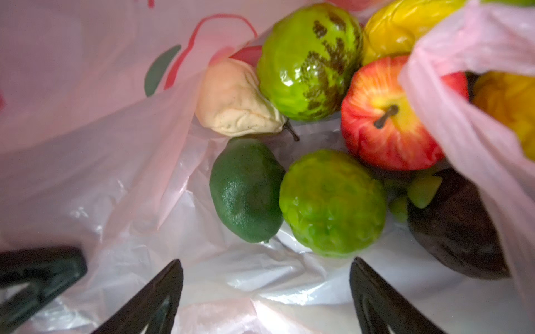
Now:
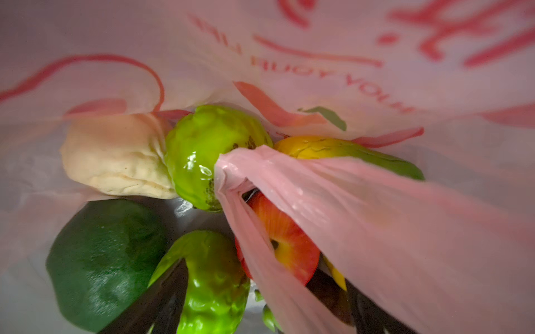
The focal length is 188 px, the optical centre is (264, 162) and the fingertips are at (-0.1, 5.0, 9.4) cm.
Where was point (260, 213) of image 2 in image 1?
[364, 79]
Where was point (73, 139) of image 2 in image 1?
[202, 88]
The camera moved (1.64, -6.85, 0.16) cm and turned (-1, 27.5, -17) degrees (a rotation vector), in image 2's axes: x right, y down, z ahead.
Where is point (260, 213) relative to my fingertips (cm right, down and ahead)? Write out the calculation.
In image 1: (364, 79)
Lens distortion: small
With the camera's turn undone = (364, 79) rotated by (1, -27.5, 17) degrees = (284, 103)
Shift in y = 103 - 213 = -110 px
Pixels from centre = 103 - 162 = -59 px
Depth = (focal length * move down - pixels from centre * move ahead) / shift = (188 * (-6.85) - (-59) * 0.16) / (-110) = (-1287.8 - (-9.44)) / (-110) = -1278.36 / (-110) = 11.6 cm
Right of the camera: about -0.3 cm
Down from the camera: about 2.9 cm
Offset = (right, down, depth) - fingertips = (-0.3, 2.9, 11.6) - (-0.1, 5.0, 9.4) = (-0.2, -2.1, 2.2) cm
Between the fingers? no
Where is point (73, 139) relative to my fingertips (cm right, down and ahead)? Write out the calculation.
In image 1: (202, 88)
Lens distortion: small
With the camera's turn undone = (202, 88) rotated by (1, -27.5, 17) degrees = (110, 25)
Shift in y = 25 - 139 = -114 px
Pixels from centre = 25 - 162 = -137 px
Depth = (focal length * move down - pixels from centre * move ahead) / shift = (188 * (-6.85) - (-137) * 0.16) / (-114) = (-1287.8 - (-21.92)) / (-114) = -1265.88 / (-114) = 11.1 cm
Right of the camera = (x - centre x) * depth / focal length = (73 - 264) * 11.1 / 188 = -11.3 cm
Down from the camera = (y - centre y) * depth / focal length = (139 - 162) * 11.1 / 188 = -1.4 cm
Offset = (right, down, depth) - fingertips = (-11.3, -1.4, 11.1) - (-0.1, 5.0, 9.4) = (-11.2, -6.4, 1.7) cm
Between the fingers? no
